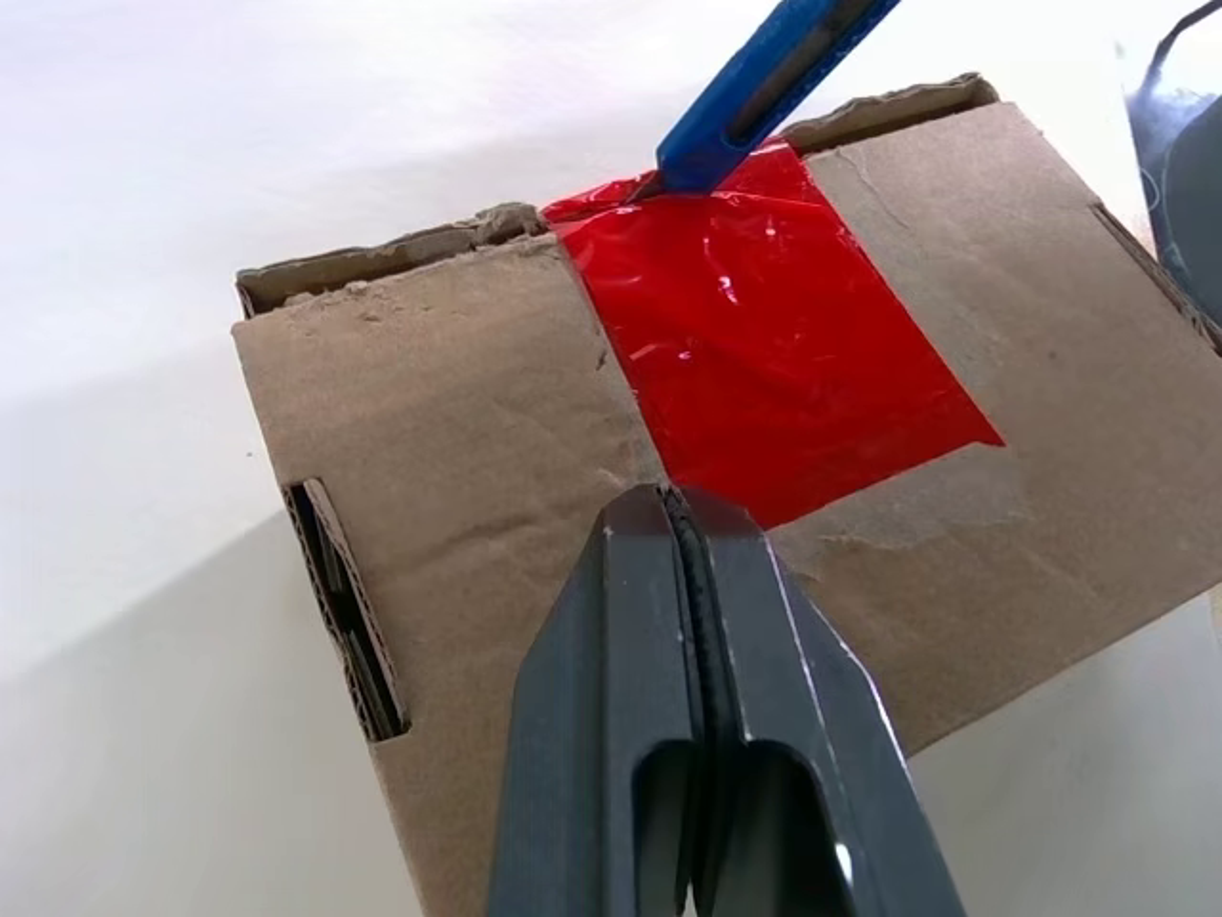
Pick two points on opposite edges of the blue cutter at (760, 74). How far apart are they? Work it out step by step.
Actual span ≈ 1.2 cm
Endpoints: (737, 51), (794, 107)
Span in pixels = √((794 - 737)² + (107 - 51)²) = 80 px
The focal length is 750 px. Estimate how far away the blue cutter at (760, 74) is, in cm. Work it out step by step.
Depth = focal length × actual span / span in pixels = 750 × 1.2 / 80 = 11.2 cm
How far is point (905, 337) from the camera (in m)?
0.125
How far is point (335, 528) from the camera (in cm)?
10.2
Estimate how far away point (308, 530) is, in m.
0.102
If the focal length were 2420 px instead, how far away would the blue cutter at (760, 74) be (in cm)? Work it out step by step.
Depth = focal length × actual span / span in pixels = 2420 × 1.2 / 80 = 36.3 cm
